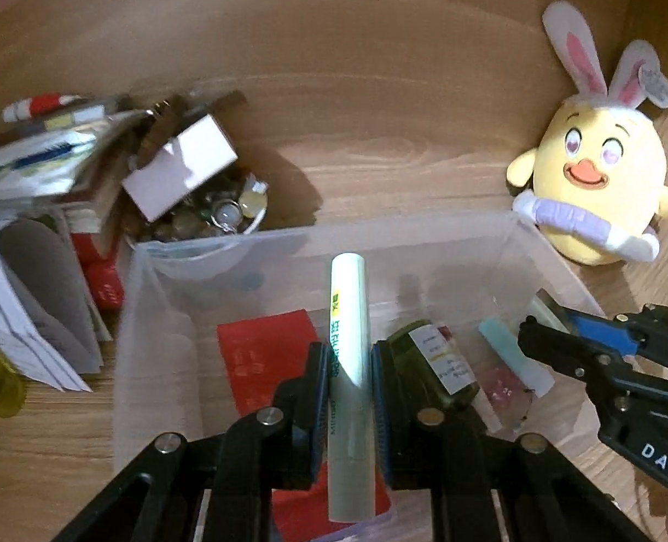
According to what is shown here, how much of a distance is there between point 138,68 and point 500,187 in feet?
1.30

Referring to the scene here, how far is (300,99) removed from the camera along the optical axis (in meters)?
0.24

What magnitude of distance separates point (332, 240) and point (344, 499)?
5.27 inches

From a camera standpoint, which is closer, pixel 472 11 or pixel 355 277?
pixel 355 277

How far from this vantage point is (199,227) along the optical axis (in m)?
0.20

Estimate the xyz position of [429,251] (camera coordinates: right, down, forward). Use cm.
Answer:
(6.4, -1.3, 21.9)

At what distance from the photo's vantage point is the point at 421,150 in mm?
306

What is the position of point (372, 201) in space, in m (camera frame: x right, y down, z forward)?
(0.038, -0.070, 0.333)

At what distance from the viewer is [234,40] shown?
0.19 meters

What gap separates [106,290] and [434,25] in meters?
0.32

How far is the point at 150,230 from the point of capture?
0.20 metres

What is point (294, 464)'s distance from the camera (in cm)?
6.8

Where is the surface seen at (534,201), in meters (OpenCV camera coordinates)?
(0.196, -0.068, 0.283)

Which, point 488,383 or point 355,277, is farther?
point 488,383

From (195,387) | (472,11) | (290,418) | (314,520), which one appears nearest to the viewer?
(290,418)

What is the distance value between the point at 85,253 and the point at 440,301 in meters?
0.25

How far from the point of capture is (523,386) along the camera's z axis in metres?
0.19

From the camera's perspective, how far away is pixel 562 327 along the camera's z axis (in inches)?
5.34

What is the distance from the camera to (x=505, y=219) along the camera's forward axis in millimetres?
216

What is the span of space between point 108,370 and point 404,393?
20.2 centimetres

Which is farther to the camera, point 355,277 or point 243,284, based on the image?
point 243,284

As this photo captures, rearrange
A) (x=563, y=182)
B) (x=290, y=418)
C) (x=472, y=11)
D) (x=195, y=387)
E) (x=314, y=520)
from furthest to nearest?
(x=563, y=182) > (x=472, y=11) > (x=195, y=387) > (x=314, y=520) > (x=290, y=418)

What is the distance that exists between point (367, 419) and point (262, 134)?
0.761 feet
